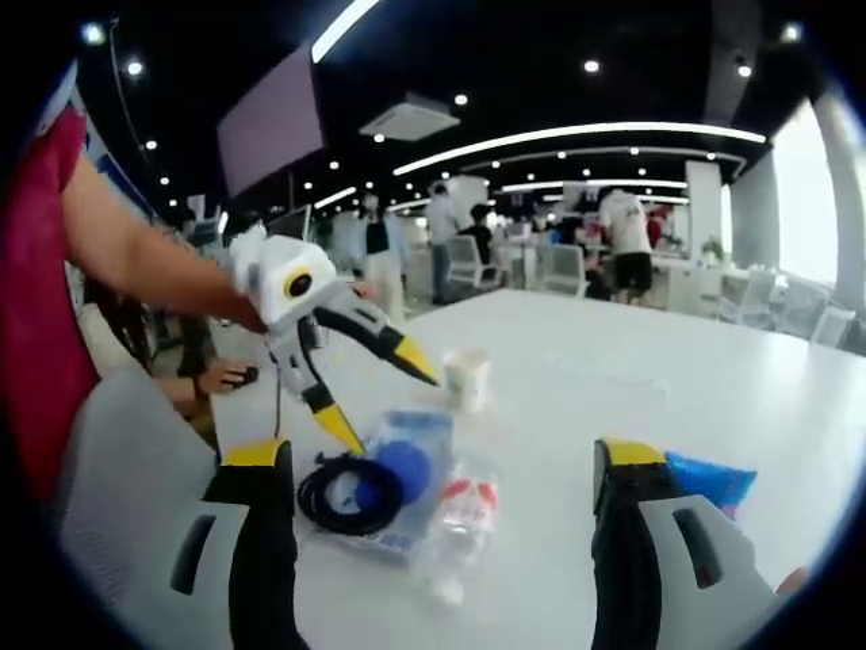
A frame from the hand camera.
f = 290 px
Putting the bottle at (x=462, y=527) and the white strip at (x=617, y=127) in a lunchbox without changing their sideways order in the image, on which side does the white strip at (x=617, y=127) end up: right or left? Right.
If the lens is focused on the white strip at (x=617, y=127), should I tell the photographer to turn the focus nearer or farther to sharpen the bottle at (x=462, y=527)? Nearer.
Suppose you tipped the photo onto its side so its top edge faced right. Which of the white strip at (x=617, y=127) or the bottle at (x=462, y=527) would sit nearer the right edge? The white strip.
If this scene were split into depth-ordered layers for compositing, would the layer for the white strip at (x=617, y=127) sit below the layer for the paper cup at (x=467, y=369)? Yes.
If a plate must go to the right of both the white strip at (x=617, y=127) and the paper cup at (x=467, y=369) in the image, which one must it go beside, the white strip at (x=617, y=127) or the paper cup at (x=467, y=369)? The white strip.
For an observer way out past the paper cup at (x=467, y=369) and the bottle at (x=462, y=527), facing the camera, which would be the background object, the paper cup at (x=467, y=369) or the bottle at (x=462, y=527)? The bottle.
